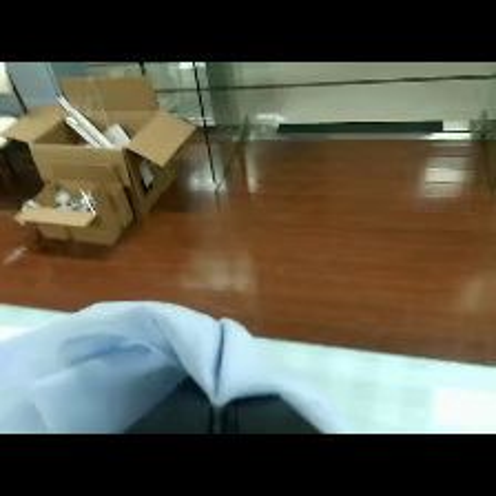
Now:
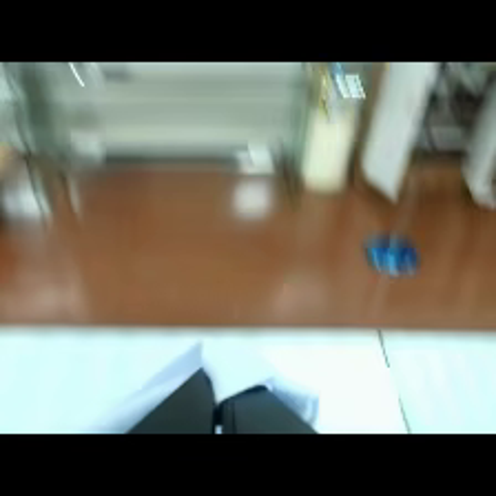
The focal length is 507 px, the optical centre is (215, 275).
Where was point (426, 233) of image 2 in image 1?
out of view
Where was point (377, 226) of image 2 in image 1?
out of view
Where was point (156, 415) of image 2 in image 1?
on the gripper
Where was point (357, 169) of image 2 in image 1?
out of view
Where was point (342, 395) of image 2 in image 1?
out of view
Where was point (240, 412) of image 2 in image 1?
on the gripper
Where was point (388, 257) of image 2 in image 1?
out of view
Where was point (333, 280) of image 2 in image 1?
out of view
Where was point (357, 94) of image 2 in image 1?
out of view
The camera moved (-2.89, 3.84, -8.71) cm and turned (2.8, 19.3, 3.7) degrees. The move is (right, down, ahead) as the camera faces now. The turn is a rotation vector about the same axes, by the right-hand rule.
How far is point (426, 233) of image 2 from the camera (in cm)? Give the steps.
Same point in image 1: out of view, so can't triangulate
Depth ≈ 92.9 cm
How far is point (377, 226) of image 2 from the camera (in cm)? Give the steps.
Same point in image 1: out of view, so can't triangulate
Depth ≈ 94.1 cm
